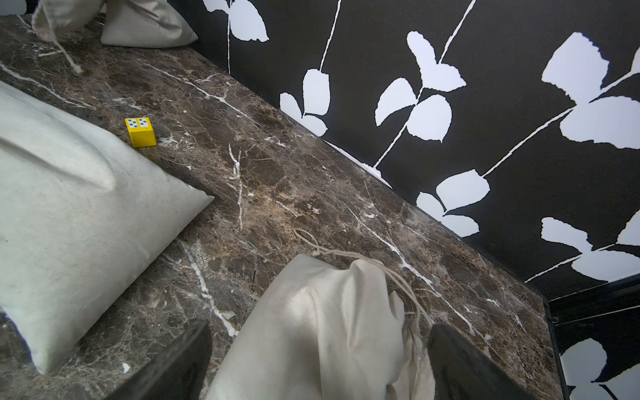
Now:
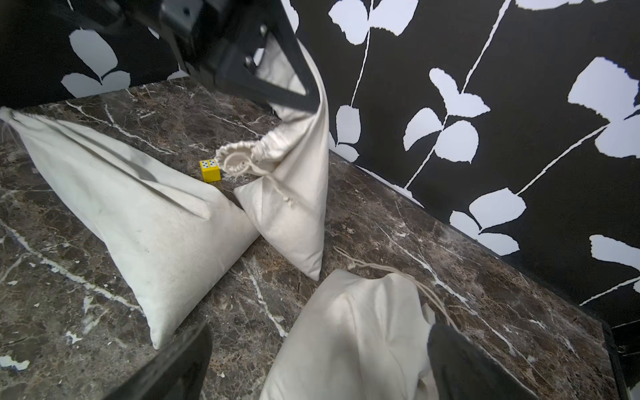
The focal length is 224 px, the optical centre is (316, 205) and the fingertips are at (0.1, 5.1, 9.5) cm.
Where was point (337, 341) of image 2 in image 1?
[296, 346]
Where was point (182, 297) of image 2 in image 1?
[77, 300]
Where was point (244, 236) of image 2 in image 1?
[176, 211]
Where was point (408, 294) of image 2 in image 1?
[376, 284]
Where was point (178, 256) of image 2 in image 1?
[63, 245]
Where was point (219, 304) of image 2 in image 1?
[148, 301]
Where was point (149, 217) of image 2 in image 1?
[5, 190]
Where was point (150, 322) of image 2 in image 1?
[27, 339]
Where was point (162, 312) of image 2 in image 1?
[44, 324]
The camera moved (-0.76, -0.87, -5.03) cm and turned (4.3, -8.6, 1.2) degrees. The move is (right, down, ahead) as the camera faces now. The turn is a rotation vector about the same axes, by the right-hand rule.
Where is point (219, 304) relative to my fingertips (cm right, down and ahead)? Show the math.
Match in image 1: (148, 301)
Lens distortion: small
Corrected for the turn = (148, 301) rotated by (-4.3, 8.6, -1.2) degrees = (193, 314)
Disparity in x = 193 - 219 = -26 px
Pixels from centre = 193 - 316 = -123 px
Depth = (focal length · move right - pixels from centre · move ahead) / disparity = (224 · (-0.76) - (-123) · (-5.03)) / (-26) = (-170.24 - 618.69) / (-26) = -788.93 / (-26) = 30.3 cm
Right of the camera ≈ -13.1 cm
Down from the camera ≈ 12.4 cm
From the fingertips = (right, down, depth) - fingertips = (-13.1, 12.4, 30.3) - (0.1, 5.1, 9.5) = (-13.2, 7.3, 20.8) cm
Would closing now pinch that exact spot? no
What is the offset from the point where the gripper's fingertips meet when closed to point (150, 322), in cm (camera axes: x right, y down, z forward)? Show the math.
Match in image 1: (27, 339)
Lens distortion: small
Corrected for the turn = (27, 339) rotated by (-4.3, 8.6, -1.2) degrees = (95, 344)
Disparity in x = 95 - 150 = -55 px
Pixels from centre = 95 - 316 = -221 px
Depth = (focal length · move right - pixels from centre · move ahead) / disparity = (224 · (-0.76) - (-221) · (-5.03)) / (-55) = (-170.24 - 1111.63) / (-55) = -1281.87 / (-55) = 23.3 cm
Right of the camera ≈ -17.4 cm
Down from the camera ≈ 11.3 cm
From the fingertips = (right, down, depth) - fingertips = (-17.4, 11.3, 23.3) - (0.1, 5.1, 9.5) = (-17.5, 6.2, 13.8) cm
Would closing now pinch that exact spot? no
